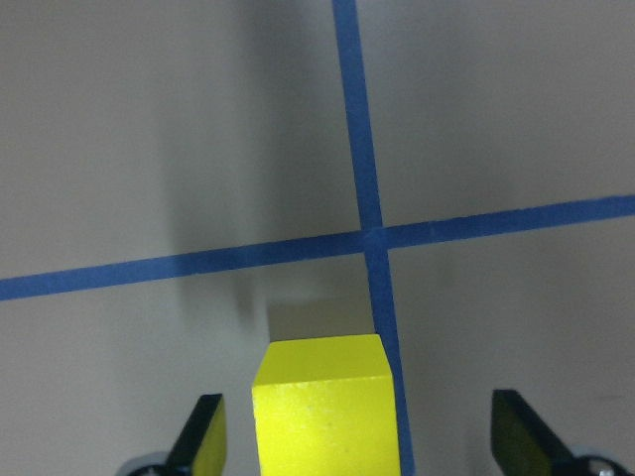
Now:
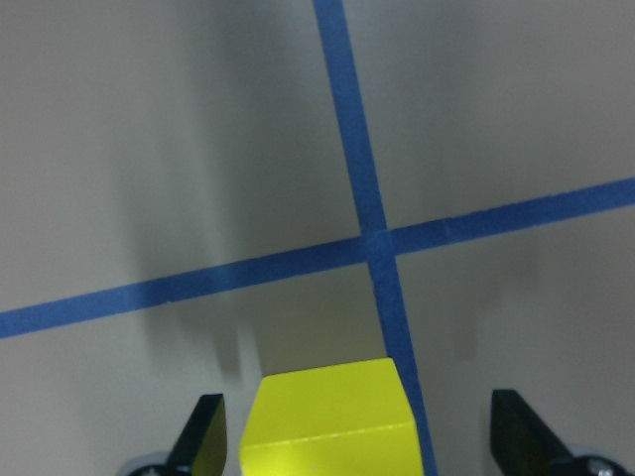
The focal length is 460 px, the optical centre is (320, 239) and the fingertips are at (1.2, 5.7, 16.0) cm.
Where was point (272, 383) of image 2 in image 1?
[278, 346]
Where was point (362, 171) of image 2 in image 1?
[366, 176]
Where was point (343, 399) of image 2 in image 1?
[337, 359]
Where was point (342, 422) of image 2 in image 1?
[335, 373]
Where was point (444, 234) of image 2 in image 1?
[429, 234]
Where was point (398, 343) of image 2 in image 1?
[385, 322]
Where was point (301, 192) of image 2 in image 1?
[313, 189]
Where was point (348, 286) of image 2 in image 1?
[347, 271]
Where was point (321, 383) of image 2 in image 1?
[319, 348]
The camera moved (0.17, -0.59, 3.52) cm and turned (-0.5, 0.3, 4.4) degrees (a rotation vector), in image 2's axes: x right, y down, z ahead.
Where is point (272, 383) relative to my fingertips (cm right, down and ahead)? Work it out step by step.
Same point in image 1: (278, 346)
Lens distortion: small
Without the rotation = (278, 346) rotated by (0.5, -0.3, -4.4) degrees = (284, 345)
Shift in y = 345 - 383 = -38 px
Pixels from centre = 345 - 239 = 106 px
Depth = (focal length * move down - pixels from centre * move ahead) / shift = (460 * (-0.59) - 106 * 3.52) / (-38) = (-271.4 - 373.12) / (-38) = -644.52 / (-38) = 17.0 cm
Right of the camera = (x - centre x) * depth / focal length = (272 - 320) * 17.0 / 460 = -1.8 cm
Down from the camera = (y - centre y) * depth / focal length = (383 - 239) * 17.0 / 460 = 5.3 cm
From the fingertips = (right, down, depth) - fingertips = (-1.8, 5.3, 17.0) - (1.2, 5.7, 16.0) = (-3.0, -0.4, 1.0) cm
Between the fingers? maybe
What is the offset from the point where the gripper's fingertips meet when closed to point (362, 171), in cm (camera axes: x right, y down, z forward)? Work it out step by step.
Same point in image 1: (366, 176)
Lens distortion: small
Without the rotation = (366, 176) rotated by (0.5, -0.3, -4.4) degrees = (359, 169)
Shift in x = 359 - 362 = -3 px, too small to triangulate
Depth ~ 16.7 cm
Right of the camera = (x - centre x) * depth / focal length = (362 - 320) * 16.7 / 460 = 1.5 cm
Down from the camera = (y - centre y) * depth / focal length = (171 - 239) * 16.7 / 460 = -2.5 cm
From the fingertips = (right, down, depth) - fingertips = (1.5, -2.5, 16.7) - (1.2, 5.7, 16.0) = (0.3, -8.2, 0.7) cm
Between the fingers? no
